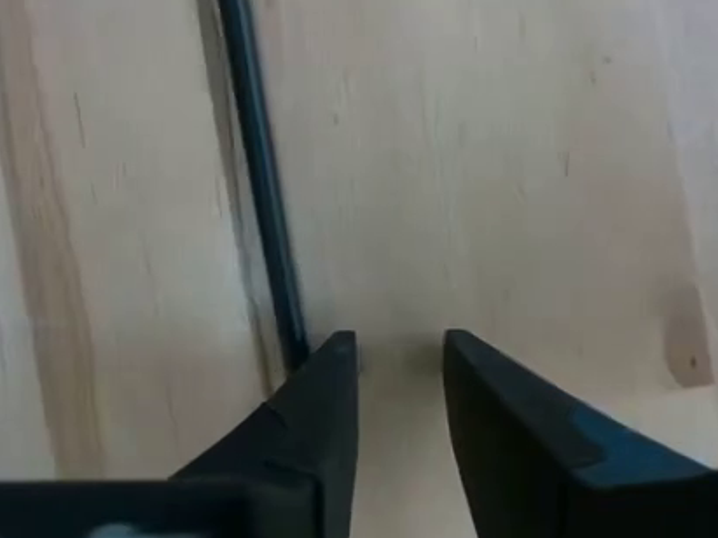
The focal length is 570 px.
Input: I want to know how far the surface at (124, 254) is from the camera. Give it in centimetres. Format: JSON
Output: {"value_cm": 11.0}
Input: How far from the camera would you say the surface at (617, 105) is in centimetres? Format: JSON
Output: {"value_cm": 10.9}
Input: the camera and the thin dark brush at (259, 163) less than 20 centimeters apart? Format: JSON
Output: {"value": true}
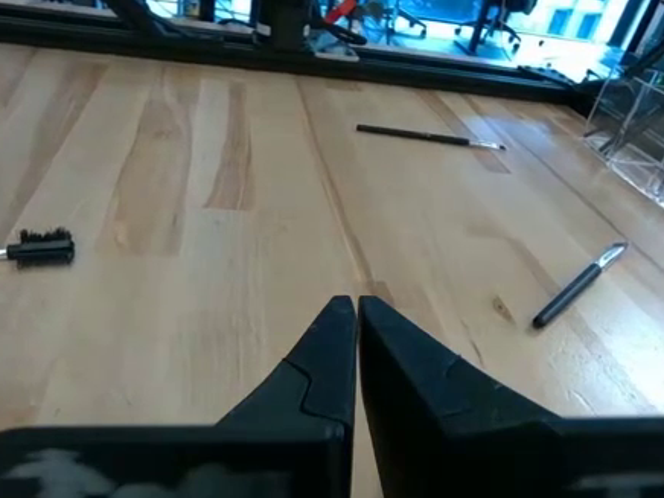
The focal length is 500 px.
Input: I want to know how far the silver-tipped pen at (581, 285) is from the camera. Give it in centimetres. Format: JSON
Output: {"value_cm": 29.5}
Input: How far from the camera would you say the surface at (408, 369) is in centimetres? Format: JSON
Output: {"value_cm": 7.3}
Input: the camera and the spoolie brush at (14, 249) less than 15 centimeters apart? Format: JSON
Output: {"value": false}
